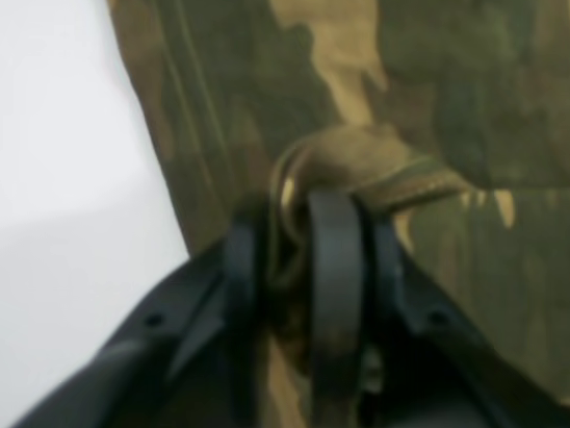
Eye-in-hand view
* **range the surface at [230, 184] to the surface at [258, 171] (centimeters):** 1
* **range to the surface at [19, 370] (centimeters):** 18
* **estimated depth of the surface at [412, 35] (centimeters):** 15
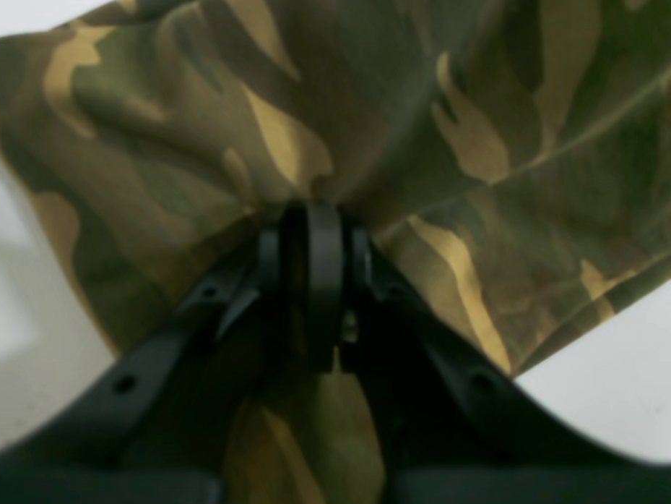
* **range the surface at [239, 199] to the surface at [94, 222] (centimeters):** 4
* **range to the surface at [94, 222] (centimeters):** 10
* **estimated depth of the surface at [6, 349] (centimeters):** 11
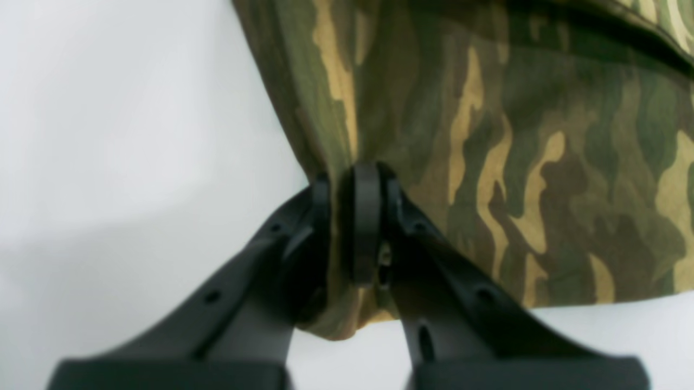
* **range the surface at [132, 167] to the surface at [56, 239] (centimeters):** 5
* **range to the surface at [141, 155] (centimeters):** 12
* **estimated depth of the surface at [193, 221] (centimeters):** 12
